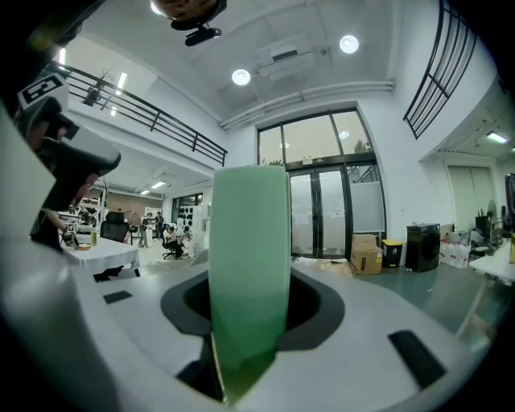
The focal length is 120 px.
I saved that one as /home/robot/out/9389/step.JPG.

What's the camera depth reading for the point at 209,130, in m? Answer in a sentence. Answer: It's about 3.60 meters away.
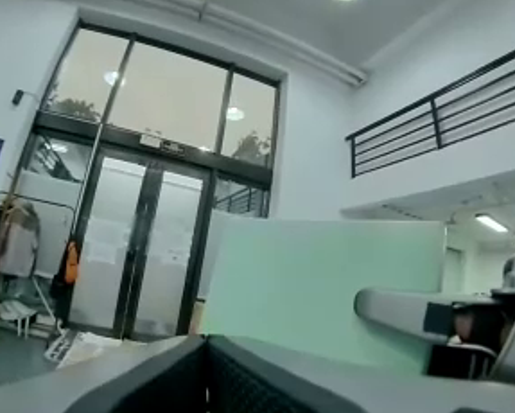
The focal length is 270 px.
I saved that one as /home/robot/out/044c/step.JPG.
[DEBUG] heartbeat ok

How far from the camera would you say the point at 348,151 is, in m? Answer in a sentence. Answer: It's about 4.43 meters away.
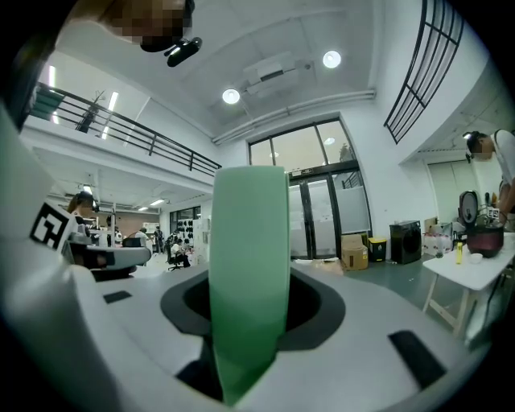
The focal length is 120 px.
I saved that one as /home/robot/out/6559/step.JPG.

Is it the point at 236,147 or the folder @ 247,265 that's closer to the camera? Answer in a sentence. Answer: The folder @ 247,265 is the nearer one.
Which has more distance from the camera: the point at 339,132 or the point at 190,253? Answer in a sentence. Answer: The point at 190,253 is further.
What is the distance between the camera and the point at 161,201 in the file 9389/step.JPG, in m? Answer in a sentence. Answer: I'd estimate 6.37 meters.
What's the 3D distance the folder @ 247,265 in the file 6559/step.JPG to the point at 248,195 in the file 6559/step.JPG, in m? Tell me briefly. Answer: roughly 0.07 meters
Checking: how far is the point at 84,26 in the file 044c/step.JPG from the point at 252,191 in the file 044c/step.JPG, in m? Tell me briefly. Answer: Roughly 3.57 meters in a straight line.
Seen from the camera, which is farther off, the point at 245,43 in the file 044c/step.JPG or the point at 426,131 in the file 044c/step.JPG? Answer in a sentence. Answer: The point at 245,43 in the file 044c/step.JPG, it's more distant.
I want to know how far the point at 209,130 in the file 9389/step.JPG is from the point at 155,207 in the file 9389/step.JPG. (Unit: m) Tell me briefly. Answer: Around 5.71 meters, point to point.
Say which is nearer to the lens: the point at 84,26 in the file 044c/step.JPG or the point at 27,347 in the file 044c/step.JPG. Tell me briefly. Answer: The point at 27,347 in the file 044c/step.JPG, I think.
